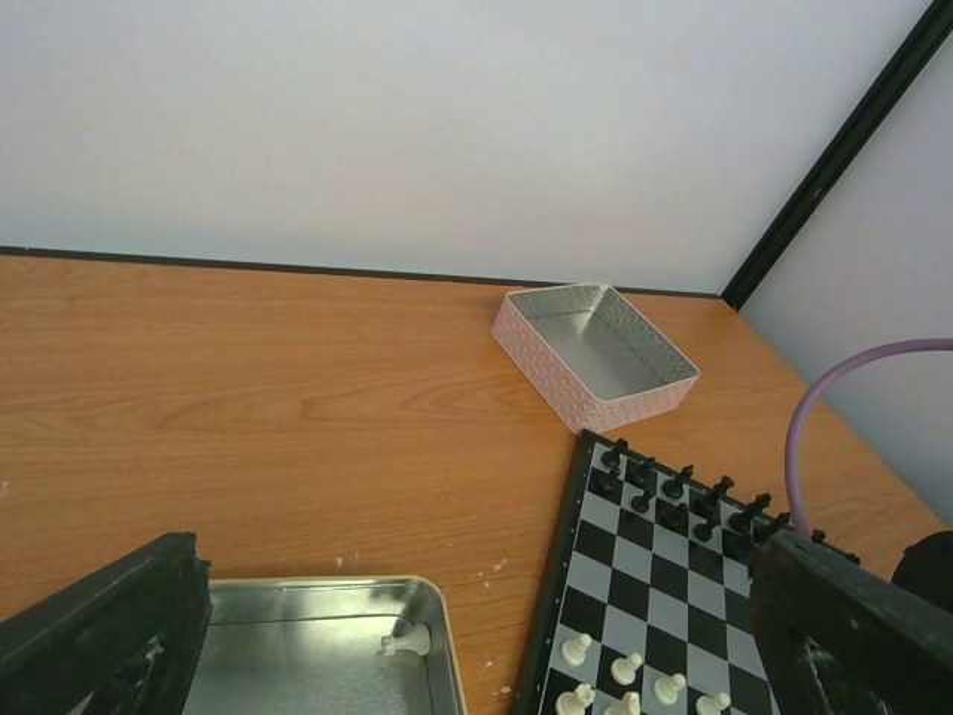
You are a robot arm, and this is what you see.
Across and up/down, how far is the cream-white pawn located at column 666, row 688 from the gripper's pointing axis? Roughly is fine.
right: 123 millimeters; down: 281 millimeters
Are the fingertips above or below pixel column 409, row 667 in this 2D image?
above
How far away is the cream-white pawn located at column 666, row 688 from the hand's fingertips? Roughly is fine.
357 millimeters
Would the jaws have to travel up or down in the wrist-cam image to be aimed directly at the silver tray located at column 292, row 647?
down
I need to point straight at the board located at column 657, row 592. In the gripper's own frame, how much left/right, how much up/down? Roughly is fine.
right: 137 millimeters; down: 273 millimeters
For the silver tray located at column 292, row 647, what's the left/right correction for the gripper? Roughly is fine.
left: 110 millimeters
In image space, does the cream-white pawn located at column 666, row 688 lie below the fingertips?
yes
